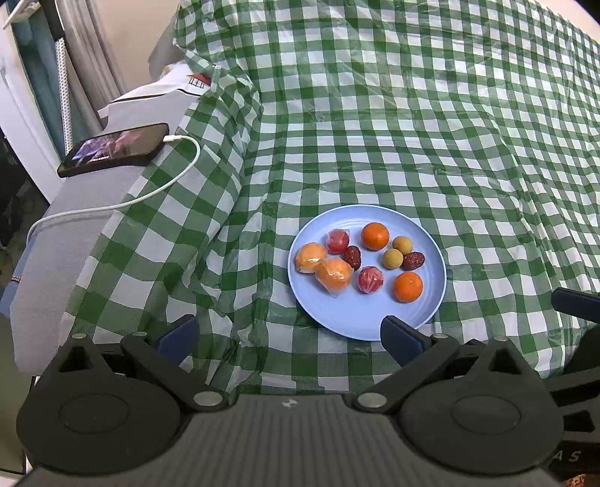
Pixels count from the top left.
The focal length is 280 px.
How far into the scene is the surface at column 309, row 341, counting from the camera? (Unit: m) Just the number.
0.297
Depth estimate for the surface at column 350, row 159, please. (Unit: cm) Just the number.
49.0
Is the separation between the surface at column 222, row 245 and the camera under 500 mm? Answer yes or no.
yes
